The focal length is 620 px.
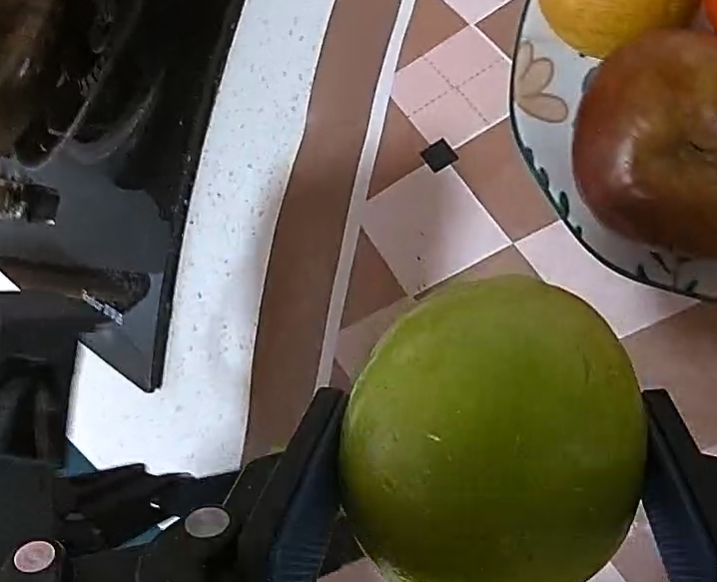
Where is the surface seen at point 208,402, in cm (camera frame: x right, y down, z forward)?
(-8.8, 6.4, 34.4)

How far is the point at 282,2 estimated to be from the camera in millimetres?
326

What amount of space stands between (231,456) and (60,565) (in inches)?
10.43

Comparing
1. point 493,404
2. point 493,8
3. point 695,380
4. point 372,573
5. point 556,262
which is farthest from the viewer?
point 372,573

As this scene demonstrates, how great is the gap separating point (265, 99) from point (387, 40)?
85 millimetres

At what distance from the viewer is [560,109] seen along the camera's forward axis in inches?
7.77

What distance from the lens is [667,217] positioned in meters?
0.138

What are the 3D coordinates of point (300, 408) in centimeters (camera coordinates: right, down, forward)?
(-2.9, 5.7, 29.6)

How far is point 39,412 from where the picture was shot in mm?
147

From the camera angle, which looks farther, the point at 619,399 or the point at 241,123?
the point at 241,123

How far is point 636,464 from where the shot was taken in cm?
9.1

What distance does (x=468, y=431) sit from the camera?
88mm

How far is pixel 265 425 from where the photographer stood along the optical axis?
0.312 meters

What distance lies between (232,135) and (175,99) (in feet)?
0.220

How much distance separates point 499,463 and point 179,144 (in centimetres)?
33.3

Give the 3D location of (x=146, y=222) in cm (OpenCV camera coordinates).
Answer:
(-14.1, -4.2, 38.8)

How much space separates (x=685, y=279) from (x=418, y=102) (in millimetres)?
143

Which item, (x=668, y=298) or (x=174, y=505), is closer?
(x=668, y=298)

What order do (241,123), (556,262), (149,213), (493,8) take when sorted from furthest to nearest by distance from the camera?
1. (149,213)
2. (241,123)
3. (493,8)
4. (556,262)

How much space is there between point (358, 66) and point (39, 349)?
0.662 ft

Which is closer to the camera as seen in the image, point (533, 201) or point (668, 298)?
point (668, 298)

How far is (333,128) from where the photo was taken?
291 millimetres

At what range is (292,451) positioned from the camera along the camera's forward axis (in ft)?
0.327
